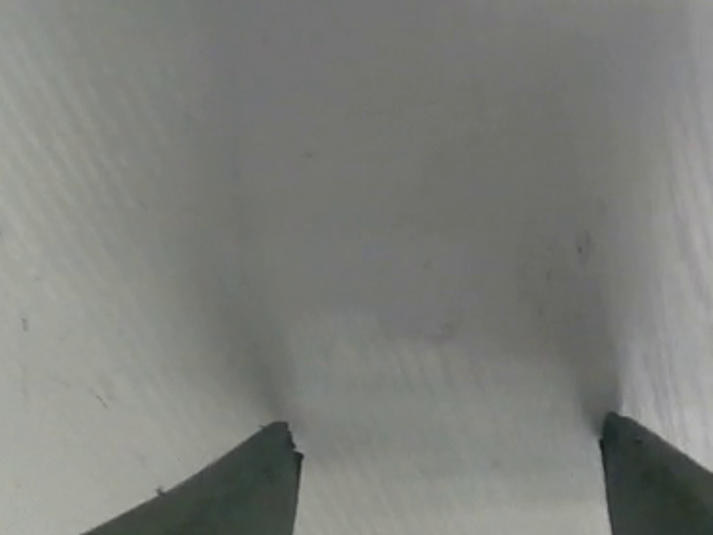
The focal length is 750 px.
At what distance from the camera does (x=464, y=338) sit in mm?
139

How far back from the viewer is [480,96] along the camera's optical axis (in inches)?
4.61

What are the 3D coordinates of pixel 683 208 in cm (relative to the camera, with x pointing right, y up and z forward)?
(5.4, 1.0, 12.0)

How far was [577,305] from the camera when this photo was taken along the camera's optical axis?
132mm

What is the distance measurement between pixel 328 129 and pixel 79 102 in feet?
0.130

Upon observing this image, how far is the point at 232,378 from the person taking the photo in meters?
0.151

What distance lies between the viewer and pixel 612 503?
131mm

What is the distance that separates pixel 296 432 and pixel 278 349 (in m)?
0.021

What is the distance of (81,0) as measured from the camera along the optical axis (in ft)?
0.394

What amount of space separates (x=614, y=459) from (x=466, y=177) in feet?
0.187

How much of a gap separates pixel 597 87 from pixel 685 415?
0.069 meters

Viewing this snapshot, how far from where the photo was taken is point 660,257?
125mm

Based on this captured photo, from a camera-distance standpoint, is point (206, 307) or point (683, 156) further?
point (206, 307)

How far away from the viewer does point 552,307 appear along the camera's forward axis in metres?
0.133

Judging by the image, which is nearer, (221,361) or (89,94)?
(89,94)

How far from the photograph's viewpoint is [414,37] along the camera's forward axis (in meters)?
0.115

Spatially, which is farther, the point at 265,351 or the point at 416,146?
the point at 265,351

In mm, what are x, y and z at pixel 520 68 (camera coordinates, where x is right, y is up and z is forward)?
(25, 30, 114)

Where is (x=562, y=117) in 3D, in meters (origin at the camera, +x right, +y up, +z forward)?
(0.032, 0.023, 0.117)

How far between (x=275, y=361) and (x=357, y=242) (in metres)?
0.031

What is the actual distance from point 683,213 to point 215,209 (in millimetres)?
79
